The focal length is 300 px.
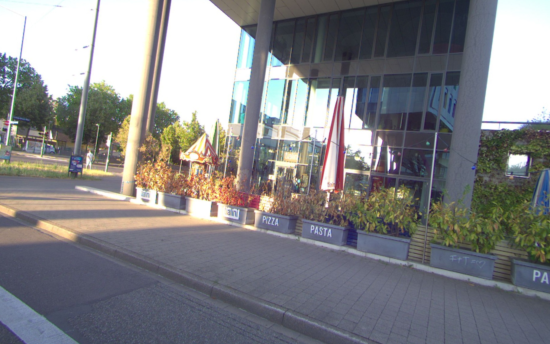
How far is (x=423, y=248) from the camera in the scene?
614 centimetres

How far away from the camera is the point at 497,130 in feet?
54.6

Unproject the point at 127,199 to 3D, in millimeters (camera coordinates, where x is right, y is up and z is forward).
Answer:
(-5095, -913, 10232)

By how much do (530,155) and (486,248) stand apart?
47.8 feet

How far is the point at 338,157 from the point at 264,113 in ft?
28.3

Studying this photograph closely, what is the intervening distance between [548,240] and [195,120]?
30213 mm

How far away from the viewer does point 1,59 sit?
5315cm

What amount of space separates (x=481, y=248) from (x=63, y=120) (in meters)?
75.1

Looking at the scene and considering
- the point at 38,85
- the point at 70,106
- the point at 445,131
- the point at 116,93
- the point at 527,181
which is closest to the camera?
the point at 445,131

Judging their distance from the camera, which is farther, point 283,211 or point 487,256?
point 283,211

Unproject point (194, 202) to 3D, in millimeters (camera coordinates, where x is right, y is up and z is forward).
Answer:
(-2337, -857, 8592)

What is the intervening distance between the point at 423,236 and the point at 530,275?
5.88 feet

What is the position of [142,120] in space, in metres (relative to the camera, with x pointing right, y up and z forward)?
(-5.12, 1.92, 11.53)

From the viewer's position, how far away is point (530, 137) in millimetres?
15821

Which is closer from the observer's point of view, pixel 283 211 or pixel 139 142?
pixel 283 211

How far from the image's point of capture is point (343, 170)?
1067 centimetres

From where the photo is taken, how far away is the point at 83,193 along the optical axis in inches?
426

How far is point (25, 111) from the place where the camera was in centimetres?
4724

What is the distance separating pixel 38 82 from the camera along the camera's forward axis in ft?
165

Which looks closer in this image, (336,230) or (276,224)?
(336,230)

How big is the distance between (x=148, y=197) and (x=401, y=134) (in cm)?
1136

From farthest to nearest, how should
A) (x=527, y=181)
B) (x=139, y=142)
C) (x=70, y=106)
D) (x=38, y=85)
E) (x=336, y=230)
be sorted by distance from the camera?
(x=70, y=106), (x=38, y=85), (x=527, y=181), (x=139, y=142), (x=336, y=230)

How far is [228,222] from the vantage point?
7.99 metres
